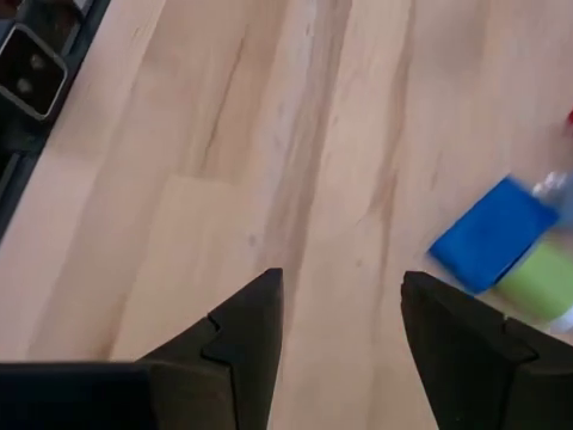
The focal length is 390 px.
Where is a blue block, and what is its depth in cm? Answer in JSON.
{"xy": [478, 250], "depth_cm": 19.8}
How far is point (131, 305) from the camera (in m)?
0.215
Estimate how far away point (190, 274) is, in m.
0.219
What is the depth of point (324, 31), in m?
0.270
